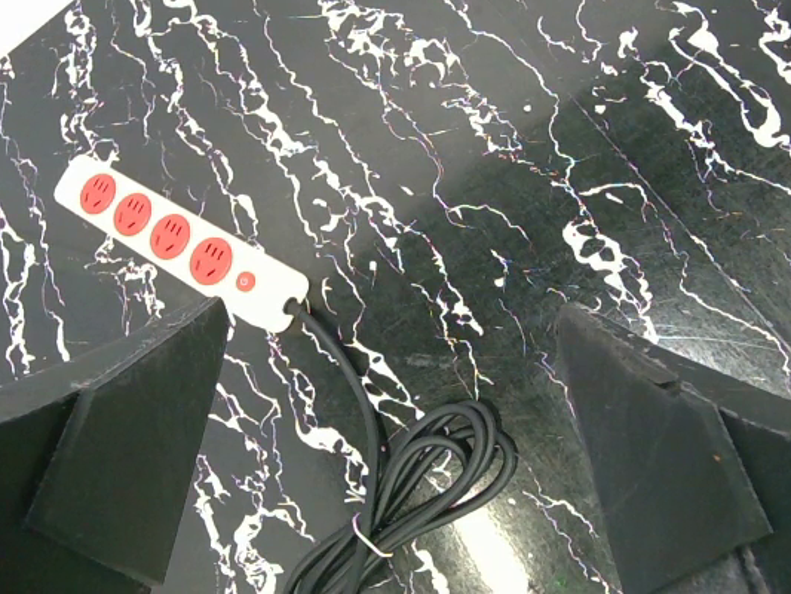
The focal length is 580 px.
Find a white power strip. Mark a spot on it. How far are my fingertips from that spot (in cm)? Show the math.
Where the fingertips would meet: pixel (392, 318), depth: about 14.9 cm
White power strip: pixel (208, 259), depth: about 41.8 cm
Ahead = object depth - fingertip depth = 41.8 - 14.9 = 26.9 cm
Right of the fingertips: about -13.6 cm
Down from the fingertips: about -0.8 cm
Total distance = sqrt(ahead^2 + right^2 + down^2) = sqrt(26.9^2 + (-13.6)^2 + (-0.8)^2) = 30.2 cm
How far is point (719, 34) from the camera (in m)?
0.378
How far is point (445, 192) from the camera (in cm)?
40.8
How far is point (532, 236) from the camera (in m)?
0.381
